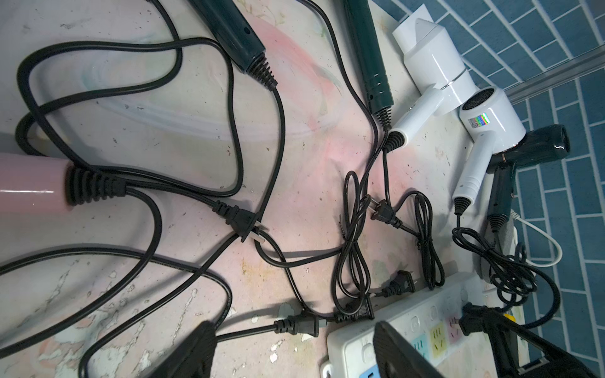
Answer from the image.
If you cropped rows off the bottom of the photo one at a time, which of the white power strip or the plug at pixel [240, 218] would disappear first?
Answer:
the white power strip
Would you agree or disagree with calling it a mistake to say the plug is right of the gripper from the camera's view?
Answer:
agree
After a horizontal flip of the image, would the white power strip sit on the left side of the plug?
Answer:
yes
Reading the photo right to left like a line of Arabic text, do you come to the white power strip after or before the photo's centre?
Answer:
before
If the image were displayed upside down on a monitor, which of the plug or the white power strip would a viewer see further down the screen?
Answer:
the plug
